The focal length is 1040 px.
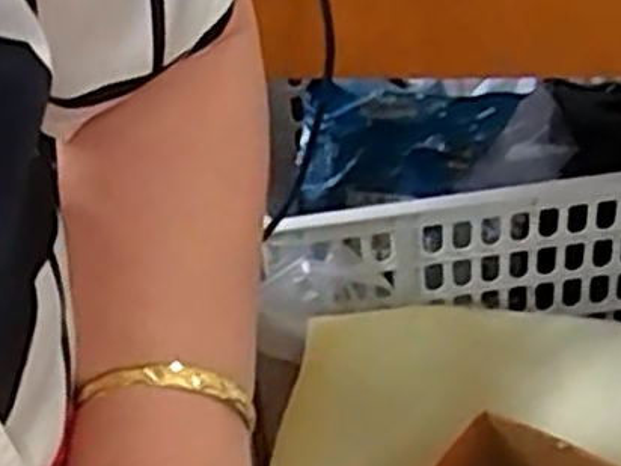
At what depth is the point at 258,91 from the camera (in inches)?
15.67

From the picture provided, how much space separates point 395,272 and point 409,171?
0.096m

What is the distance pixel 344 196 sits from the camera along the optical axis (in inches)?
35.80

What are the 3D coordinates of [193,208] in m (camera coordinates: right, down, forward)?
(-0.040, -0.009, 0.363)

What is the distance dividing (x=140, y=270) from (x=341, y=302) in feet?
1.887

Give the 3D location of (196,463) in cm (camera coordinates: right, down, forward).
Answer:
(-3.5, 7.1, 32.2)

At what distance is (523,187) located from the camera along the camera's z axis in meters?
0.887

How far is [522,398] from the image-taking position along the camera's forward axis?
933 millimetres

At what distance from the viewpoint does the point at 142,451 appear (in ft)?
1.044

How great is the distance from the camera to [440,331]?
0.973 m

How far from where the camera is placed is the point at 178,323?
343 millimetres

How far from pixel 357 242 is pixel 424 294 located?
0.289ft

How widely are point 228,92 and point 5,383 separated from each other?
187 millimetres

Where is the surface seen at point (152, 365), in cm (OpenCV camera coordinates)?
(-5.0, 4.2, 33.2)

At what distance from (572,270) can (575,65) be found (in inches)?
13.40

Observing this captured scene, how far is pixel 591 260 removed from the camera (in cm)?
92.6

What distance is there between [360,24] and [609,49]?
15.6cm

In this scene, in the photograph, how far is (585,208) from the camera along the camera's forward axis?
34.90 inches
